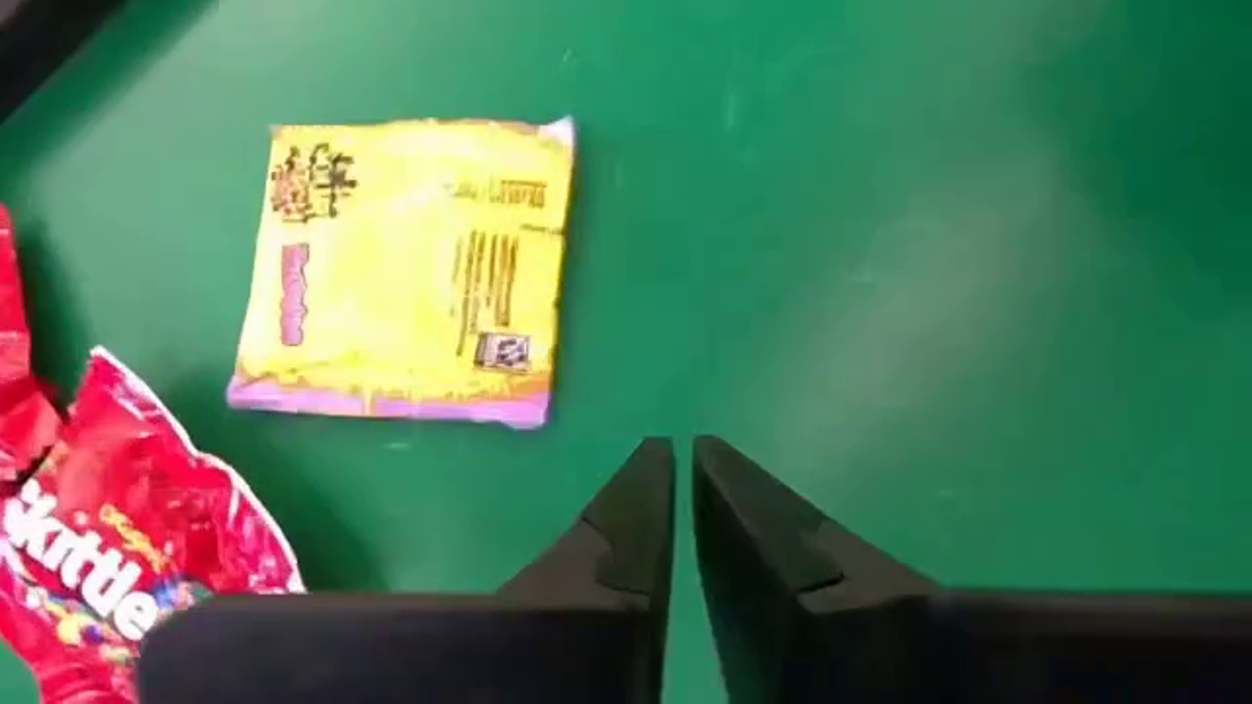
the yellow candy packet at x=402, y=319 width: 0.078 m
